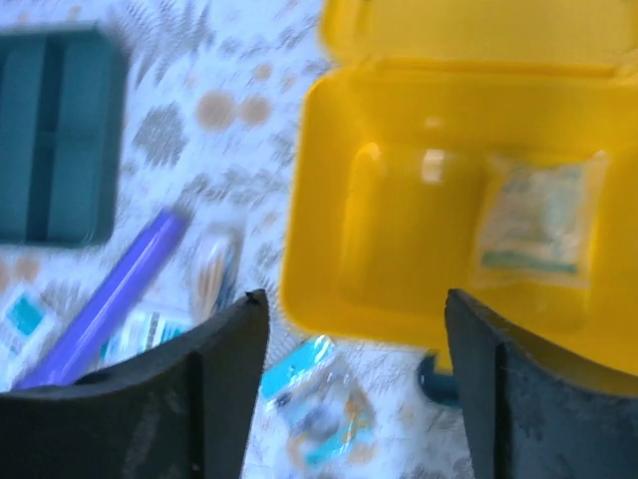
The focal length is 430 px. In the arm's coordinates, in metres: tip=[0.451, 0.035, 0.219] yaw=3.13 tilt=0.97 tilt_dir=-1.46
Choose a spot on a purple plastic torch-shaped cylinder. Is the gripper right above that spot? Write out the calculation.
Purple plastic torch-shaped cylinder: at (65, 363)
Going straight down, the gripper lands at: (405, 288)
Gap right in the image ≈ -0.295 m
Gap up in the image ≈ -0.065 m
Image right, in the arm's axes = (cos(yaw), sin(yaw)) = (cos(3.13), sin(3.13)) = (-1.000, 0.012)
Image up, in the arm's axes = (-sin(yaw), cos(yaw)) = (-0.012, -1.000)
Move = gap right × image right + gap up × image up = -0.295 × (-1.000, 0.012) + (-0.065) × (-0.012, -1.000) = (0.296, 0.061) m
New position = tip + move = (0.451, 0.035) + (0.296, 0.061) = (0.747, 0.096) m
Length of the move = √(0.296² + 0.061²) = 0.302 m
Lined up (within 0.02 m)? 0.302 ≥ 0.02, so no
